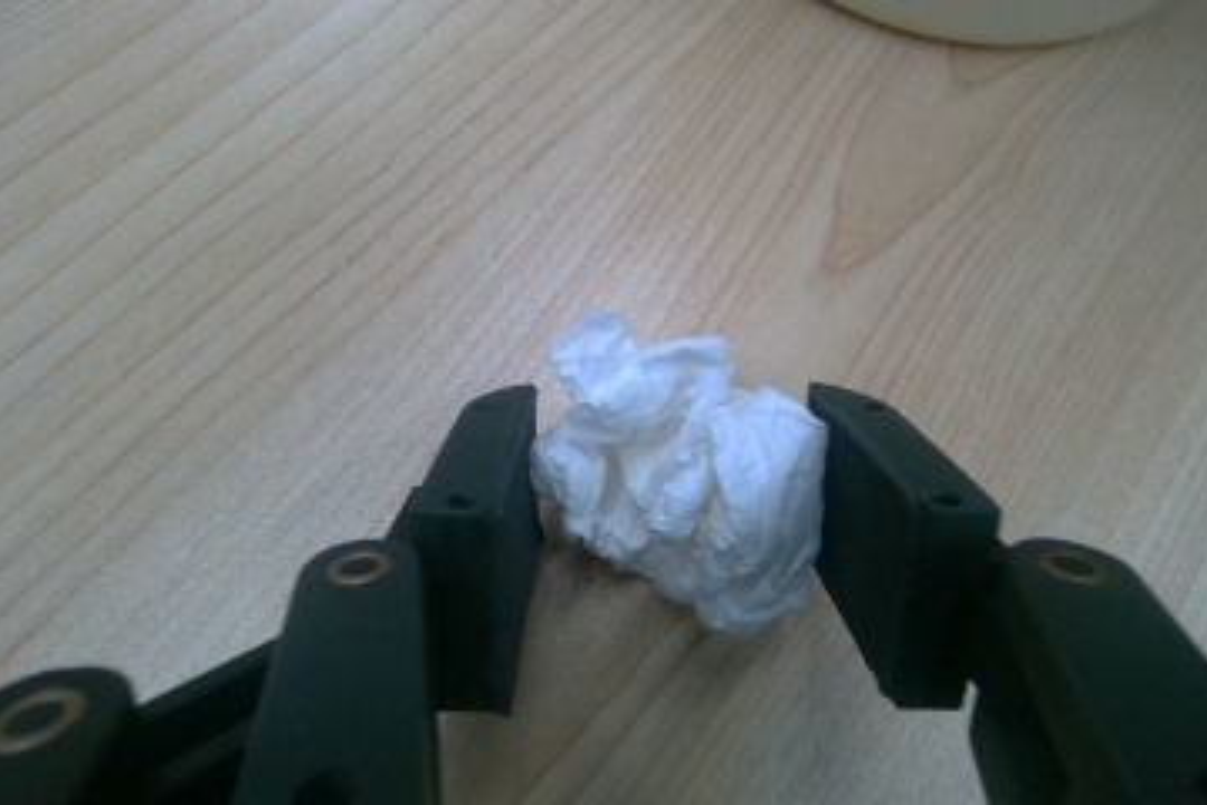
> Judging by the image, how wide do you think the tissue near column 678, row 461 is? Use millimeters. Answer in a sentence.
Width-wise, the tissue near column 678, row 461 comes in at 35 millimetres.
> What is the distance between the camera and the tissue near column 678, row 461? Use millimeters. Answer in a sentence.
The camera's distance to the tissue near column 678, row 461 comes out to 86 millimetres.
